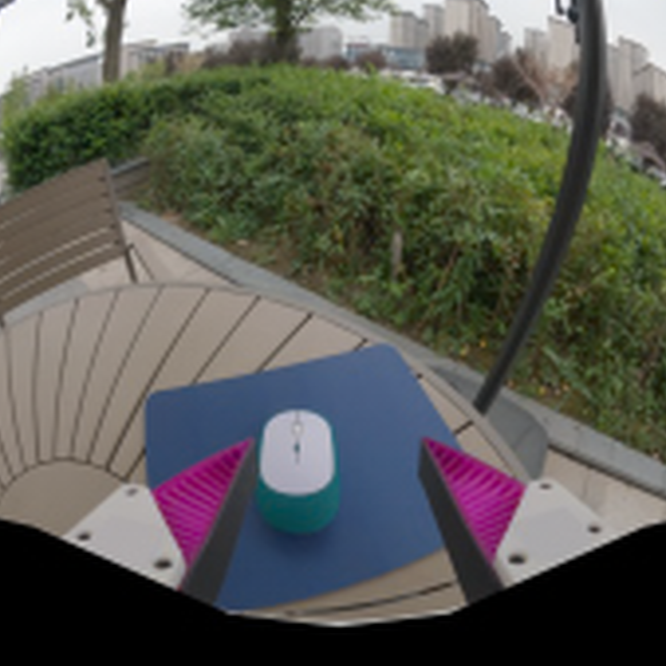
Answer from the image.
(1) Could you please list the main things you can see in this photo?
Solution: I can see a computer mouse on a blue mat, a round slatted table, a chair, a dark pole, green hedges, trees, buildings and the gripper's fingers.
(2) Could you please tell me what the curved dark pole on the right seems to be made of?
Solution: Painted metal
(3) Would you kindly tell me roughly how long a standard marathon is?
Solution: About 42 kilometres
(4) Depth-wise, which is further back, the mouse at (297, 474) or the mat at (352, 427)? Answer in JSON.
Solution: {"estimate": "mat"}
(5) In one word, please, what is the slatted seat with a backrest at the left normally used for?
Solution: Sitting
